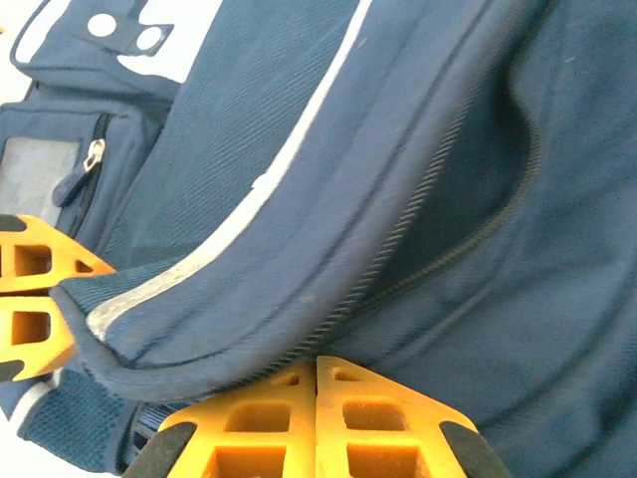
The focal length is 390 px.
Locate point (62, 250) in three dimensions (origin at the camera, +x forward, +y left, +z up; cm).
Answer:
(13.5, 8.8, -0.5)

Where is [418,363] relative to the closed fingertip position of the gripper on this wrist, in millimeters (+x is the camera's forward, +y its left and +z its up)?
(13, -27, -1)

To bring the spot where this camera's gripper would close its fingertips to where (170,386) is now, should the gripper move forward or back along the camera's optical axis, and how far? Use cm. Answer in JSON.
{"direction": "back", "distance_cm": 2.4}

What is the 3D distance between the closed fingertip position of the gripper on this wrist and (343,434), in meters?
0.034

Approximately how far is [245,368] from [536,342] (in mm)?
79

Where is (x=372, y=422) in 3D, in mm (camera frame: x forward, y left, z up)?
(74, -11, -35)

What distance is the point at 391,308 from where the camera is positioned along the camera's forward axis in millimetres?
108

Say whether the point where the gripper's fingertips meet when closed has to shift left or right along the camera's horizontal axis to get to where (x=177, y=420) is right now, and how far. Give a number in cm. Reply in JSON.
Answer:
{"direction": "left", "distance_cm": 2.4}

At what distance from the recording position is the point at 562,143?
4.65 inches

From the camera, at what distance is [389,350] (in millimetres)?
106

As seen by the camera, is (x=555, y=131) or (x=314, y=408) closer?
(x=314, y=408)

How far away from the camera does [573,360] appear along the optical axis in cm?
10.1

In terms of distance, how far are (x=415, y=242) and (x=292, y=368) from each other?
0.180 feet

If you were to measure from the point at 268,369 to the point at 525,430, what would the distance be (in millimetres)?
73

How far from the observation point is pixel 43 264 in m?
0.141

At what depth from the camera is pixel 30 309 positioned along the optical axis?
125mm

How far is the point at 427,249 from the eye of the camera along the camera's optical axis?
11.7 cm

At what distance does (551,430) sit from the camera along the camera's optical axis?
9.9 centimetres

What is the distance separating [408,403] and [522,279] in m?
0.060

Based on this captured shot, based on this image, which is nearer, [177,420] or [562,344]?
[177,420]

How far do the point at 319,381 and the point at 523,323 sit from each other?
0.206 feet

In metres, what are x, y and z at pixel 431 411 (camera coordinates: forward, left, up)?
(0.067, -0.020, -0.030)

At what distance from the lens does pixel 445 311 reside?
0.108 metres

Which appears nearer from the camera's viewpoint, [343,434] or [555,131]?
[343,434]

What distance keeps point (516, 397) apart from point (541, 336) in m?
0.018
